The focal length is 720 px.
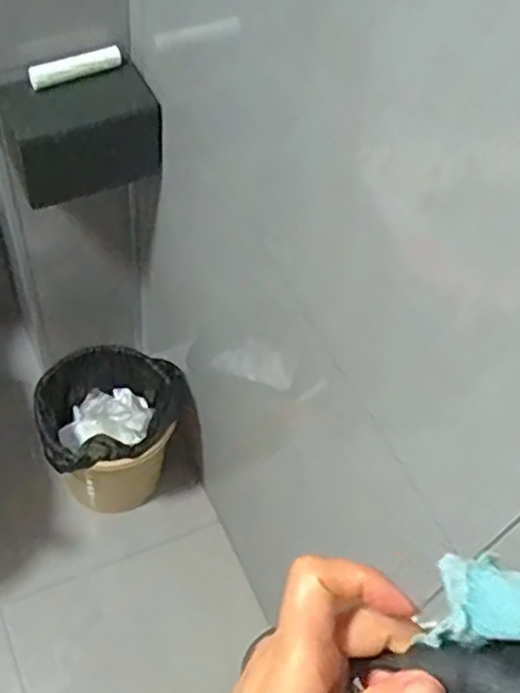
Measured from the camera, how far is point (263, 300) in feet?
4.825

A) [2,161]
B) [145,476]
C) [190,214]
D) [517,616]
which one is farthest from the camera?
[145,476]

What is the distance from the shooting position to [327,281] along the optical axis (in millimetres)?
1469

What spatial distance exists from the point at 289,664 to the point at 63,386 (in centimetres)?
121.1

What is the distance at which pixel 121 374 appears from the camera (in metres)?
1.418

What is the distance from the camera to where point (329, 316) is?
1.492 m

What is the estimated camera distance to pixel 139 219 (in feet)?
4.298

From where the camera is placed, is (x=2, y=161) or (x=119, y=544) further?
(x=119, y=544)

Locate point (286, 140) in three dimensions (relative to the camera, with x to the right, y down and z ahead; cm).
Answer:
(3.8, -34.1, 128.6)

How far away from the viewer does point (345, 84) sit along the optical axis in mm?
1287

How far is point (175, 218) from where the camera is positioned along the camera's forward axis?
1.321 m

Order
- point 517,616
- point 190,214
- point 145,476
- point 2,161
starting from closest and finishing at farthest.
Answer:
point 517,616
point 2,161
point 190,214
point 145,476

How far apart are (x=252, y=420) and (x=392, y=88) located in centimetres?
62.0

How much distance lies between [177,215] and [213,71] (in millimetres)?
251

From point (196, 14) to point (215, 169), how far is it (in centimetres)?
25.8

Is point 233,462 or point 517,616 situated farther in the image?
point 233,462

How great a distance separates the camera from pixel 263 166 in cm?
129.2

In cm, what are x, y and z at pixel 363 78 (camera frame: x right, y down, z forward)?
(16.2, -43.4, 128.9)

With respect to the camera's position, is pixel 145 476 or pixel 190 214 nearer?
pixel 190 214

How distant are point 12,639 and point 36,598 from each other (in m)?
0.090

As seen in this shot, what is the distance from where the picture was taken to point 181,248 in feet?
4.515

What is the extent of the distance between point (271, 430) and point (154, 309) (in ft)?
1.127

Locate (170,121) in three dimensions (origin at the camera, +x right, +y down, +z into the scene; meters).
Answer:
(-0.147, -0.350, 1.181)
